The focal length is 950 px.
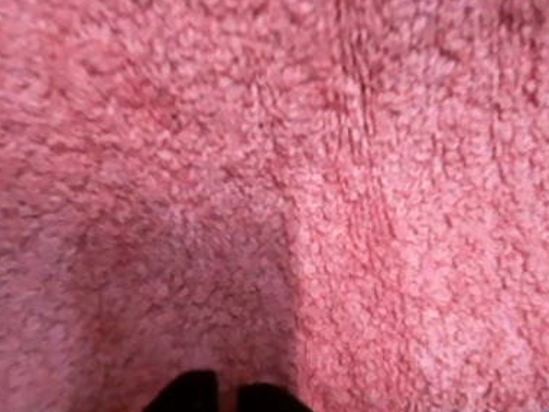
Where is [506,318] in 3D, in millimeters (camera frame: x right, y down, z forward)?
(33, 16, 134)

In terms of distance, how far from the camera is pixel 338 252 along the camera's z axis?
5.23 inches

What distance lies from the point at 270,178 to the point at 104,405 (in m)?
0.04

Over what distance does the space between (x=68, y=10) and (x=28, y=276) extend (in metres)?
0.04

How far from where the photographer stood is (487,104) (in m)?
0.13

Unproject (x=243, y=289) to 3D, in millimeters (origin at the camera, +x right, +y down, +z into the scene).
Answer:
(-4, 12, 136)

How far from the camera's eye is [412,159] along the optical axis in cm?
13.2

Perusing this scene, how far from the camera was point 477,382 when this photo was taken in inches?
5.26

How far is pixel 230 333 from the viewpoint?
0.14 m

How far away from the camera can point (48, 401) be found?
13.7 cm

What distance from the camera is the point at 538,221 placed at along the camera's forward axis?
13.4 cm

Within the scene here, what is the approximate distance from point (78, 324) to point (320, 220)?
0.126 ft

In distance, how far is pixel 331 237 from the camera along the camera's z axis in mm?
133

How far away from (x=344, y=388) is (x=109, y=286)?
0.121 ft

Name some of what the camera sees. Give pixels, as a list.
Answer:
- blanket (328,139)
